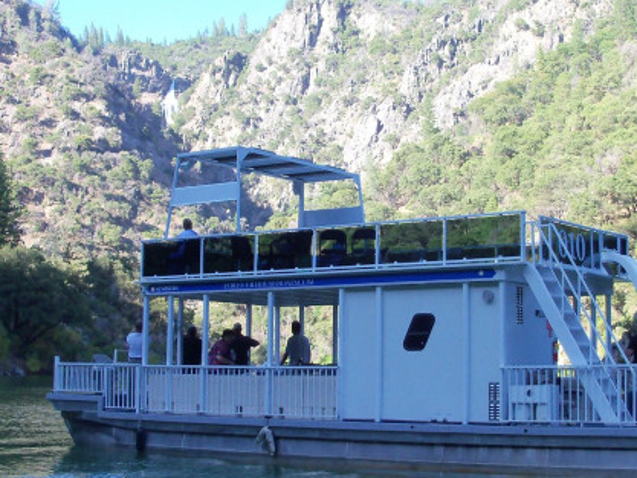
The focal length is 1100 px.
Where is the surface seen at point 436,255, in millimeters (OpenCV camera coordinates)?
(1786, 255, 16630)

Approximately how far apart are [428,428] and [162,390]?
5812 millimetres

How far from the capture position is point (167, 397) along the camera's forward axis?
64.5 feet

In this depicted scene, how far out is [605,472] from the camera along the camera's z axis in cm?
1475

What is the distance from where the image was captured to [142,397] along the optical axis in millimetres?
20105

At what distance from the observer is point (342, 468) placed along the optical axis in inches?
665

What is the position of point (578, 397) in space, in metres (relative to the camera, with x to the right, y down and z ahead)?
(3.70, 2.26, 15.50)

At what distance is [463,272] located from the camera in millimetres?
16451

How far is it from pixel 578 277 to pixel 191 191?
22.8ft

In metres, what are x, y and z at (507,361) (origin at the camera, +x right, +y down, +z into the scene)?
(2.77, 1.79, 15.96)

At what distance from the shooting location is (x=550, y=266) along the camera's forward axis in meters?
16.1

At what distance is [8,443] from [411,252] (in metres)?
10.4

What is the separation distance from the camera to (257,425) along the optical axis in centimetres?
1789

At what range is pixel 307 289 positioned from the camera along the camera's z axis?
18.0 m

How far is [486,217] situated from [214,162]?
5.86 metres

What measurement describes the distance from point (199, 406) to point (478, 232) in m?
6.05

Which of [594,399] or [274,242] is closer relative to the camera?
[594,399]

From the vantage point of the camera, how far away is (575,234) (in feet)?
55.5

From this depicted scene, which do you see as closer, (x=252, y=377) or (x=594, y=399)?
(x=594, y=399)

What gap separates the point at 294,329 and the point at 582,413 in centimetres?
634

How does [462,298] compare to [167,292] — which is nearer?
[462,298]
